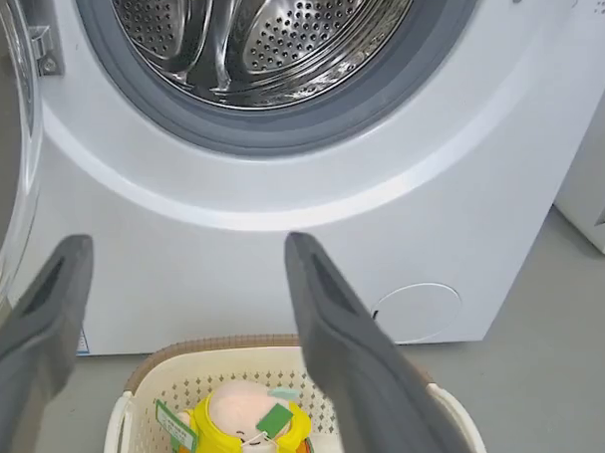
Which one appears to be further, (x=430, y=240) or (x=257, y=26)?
(x=257, y=26)

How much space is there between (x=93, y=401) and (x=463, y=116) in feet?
1.77

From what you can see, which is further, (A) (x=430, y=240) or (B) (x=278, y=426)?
(A) (x=430, y=240)

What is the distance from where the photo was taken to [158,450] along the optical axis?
490 mm

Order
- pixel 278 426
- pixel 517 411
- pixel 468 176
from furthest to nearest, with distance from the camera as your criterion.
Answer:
pixel 517 411 > pixel 468 176 > pixel 278 426

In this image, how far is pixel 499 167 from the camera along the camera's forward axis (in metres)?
0.53

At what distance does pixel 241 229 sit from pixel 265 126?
0.366 ft

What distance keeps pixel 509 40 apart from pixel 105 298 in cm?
48.7

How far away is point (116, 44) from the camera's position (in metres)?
0.39

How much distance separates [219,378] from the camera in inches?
19.99

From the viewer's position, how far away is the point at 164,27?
72.6cm

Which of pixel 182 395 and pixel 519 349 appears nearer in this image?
pixel 182 395

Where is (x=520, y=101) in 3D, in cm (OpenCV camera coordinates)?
(19.4, -11.5, 48.5)

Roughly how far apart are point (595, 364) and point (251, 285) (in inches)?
19.43

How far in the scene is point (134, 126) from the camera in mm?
443

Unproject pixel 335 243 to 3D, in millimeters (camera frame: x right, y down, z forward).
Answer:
(32, 19, 550)

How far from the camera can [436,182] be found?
524 mm

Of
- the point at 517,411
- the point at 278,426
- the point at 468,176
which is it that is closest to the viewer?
the point at 278,426

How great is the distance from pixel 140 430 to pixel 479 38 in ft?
1.56

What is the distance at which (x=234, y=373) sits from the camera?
1.678ft

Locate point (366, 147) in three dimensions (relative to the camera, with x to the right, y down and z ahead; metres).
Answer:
(0.060, -0.078, 0.506)

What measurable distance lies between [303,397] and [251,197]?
0.751 feet

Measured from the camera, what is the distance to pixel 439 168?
0.52m
